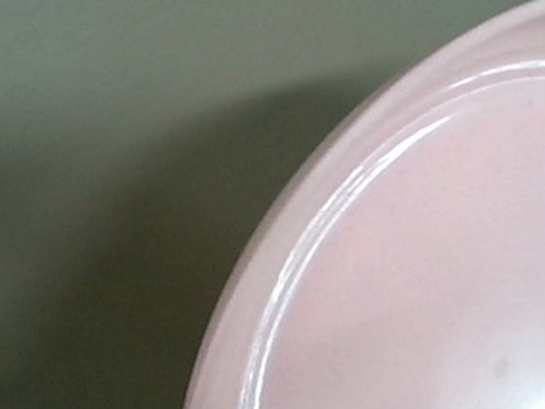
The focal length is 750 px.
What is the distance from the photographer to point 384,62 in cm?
28.7

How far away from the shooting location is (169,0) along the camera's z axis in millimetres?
245

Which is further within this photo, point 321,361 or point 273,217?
point 321,361

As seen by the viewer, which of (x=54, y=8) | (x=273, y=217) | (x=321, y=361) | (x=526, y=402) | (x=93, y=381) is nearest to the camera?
(x=273, y=217)

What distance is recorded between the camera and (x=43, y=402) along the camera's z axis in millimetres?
249

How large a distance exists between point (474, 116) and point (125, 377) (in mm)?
158

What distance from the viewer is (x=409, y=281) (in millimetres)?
168

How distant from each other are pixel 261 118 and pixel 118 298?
0.08 metres

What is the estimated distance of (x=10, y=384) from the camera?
0.796ft

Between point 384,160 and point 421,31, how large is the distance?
0.498 feet

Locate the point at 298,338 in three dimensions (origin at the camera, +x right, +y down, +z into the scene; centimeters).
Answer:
(0.5, 2.8, 15.8)

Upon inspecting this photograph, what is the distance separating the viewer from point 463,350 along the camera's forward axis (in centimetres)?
18.0

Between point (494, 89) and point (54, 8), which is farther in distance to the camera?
point (54, 8)

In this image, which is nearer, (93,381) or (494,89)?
(494,89)

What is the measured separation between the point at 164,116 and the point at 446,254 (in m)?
0.12

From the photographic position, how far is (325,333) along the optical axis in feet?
0.53

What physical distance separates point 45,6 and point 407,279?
14.1 cm

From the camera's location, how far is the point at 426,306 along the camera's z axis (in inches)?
6.77

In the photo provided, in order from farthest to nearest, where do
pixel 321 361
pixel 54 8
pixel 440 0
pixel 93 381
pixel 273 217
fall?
pixel 440 0 → pixel 93 381 → pixel 54 8 → pixel 321 361 → pixel 273 217

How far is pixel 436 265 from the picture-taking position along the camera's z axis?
0.17 m

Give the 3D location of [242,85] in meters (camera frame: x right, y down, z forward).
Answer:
(-0.011, -0.042, 0.262)

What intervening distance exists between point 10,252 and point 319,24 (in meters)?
0.14

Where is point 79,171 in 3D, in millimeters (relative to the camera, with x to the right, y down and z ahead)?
(-63, -11, 241)
